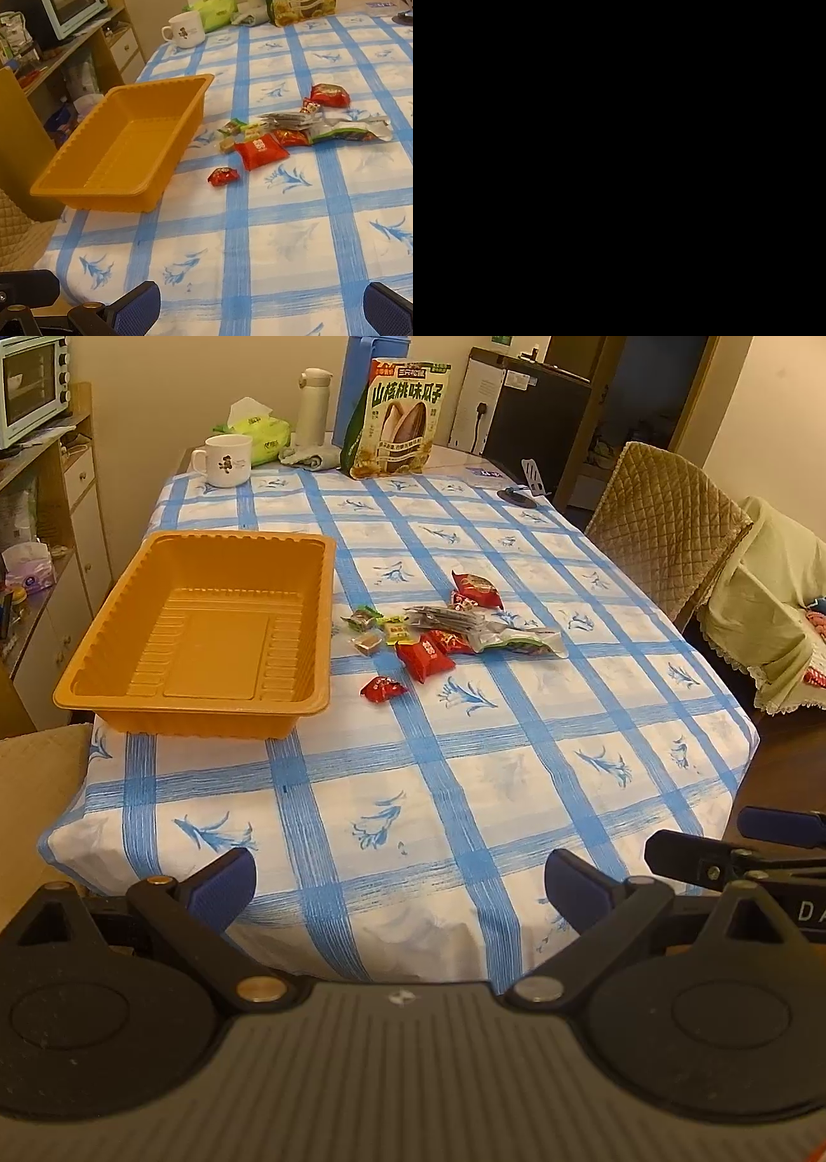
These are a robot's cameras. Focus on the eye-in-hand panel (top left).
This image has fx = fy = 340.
Compute the depth of the tissue pack located at (213, 6) in camera coordinates. Reply in plain English. -> The camera is 92.6 centimetres from the tissue pack located at (213, 6).
Estimate the real-world distance between the tissue pack located at (213, 6) and the empty orange tray located at (125, 143). Reply in plain English. -> Approximately 55.4 centimetres.
Give an estimate of the distance between the point at (337, 32) and the point at (269, 297). Reply in plain English. -> About 67.4 centimetres.
Which is further off, the point at (317, 143) or the empty orange tray located at (125, 143)? Reply in plain English. -> That's the empty orange tray located at (125, 143).
i need the depth for the point at (395, 61)
Reply in plain English. -> About 58.0 centimetres from the camera.
From the viewpoint of this shot, is the point at (337, 32) under 190 centimetres away? (Y/N) -> Y
What distance separates the point at (261, 276) from the camera? Reply in plain English. -> It's 32.9 centimetres away.
